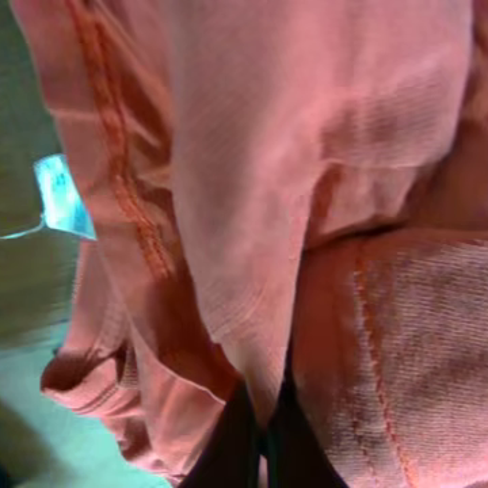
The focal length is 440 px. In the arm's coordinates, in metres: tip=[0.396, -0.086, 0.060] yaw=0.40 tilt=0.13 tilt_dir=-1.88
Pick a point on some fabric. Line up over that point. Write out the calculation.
Fabric: pixel (323, 222)
Where the gripper would land: (285, 234)
Error right in the picture ≈ 0.010 m
Error up in the picture ≈ 0.027 m
Picture right, in the arm's axes = (cos(yaw), sin(yaw)) = (cos(0.40), sin(0.40)) = (0.921, 0.389)
Picture up, in the arm's axes = (-sin(yaw), cos(yaw)) = (-0.389, 0.921)
Move = error right · picture right + error up · picture up = 0.010 · (0.921, 0.389) + 0.027 · (-0.389, 0.921) = (-0.001, 0.029) m
Goal = tip + move = (0.396, -0.086) + (-0.001, 0.029) = (0.395, -0.057) m
Distance to move = √((-0.001)² + 0.029²) = 0.029 m
Lined up before the move (within 0.02 m)? 0.029 ≥ 0.02, so no
